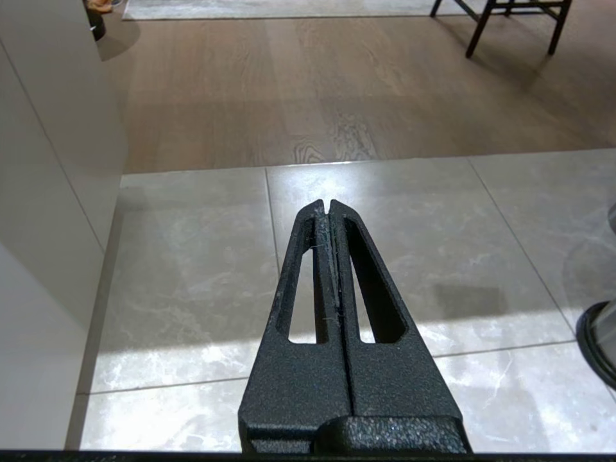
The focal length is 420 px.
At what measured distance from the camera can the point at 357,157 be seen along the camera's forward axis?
1.280 metres

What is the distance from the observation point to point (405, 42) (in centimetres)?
185.1

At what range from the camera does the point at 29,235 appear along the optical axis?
1.795 feet

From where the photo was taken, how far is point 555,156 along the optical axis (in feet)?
4.435

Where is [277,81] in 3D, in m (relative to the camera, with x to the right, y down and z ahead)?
(-0.115, -0.547, 1.550)

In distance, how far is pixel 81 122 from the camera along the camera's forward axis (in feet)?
2.487

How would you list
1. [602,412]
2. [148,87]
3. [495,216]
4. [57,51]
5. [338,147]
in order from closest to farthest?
[57,51], [602,412], [495,216], [338,147], [148,87]

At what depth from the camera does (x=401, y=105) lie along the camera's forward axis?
1499 mm

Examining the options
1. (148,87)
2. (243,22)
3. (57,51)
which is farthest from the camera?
(243,22)

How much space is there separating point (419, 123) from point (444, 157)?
0.186 metres

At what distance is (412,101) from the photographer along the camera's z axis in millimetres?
1525

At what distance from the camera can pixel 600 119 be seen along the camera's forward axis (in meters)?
1.532

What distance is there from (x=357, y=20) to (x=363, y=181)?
1131 mm

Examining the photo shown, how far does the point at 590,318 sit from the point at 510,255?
0.216 meters

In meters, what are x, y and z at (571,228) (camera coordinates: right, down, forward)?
(0.697, -0.007, 1.141)

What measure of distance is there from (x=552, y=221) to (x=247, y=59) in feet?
3.976

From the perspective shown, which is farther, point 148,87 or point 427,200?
point 148,87

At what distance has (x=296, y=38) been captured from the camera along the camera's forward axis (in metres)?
1.803

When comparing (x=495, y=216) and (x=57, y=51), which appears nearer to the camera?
(x=57, y=51)

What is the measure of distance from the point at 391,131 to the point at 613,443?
0.975 meters

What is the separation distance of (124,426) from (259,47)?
1.492 m

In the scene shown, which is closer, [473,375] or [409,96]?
[473,375]

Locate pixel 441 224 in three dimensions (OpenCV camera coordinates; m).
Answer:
(0.345, -0.015, 1.112)
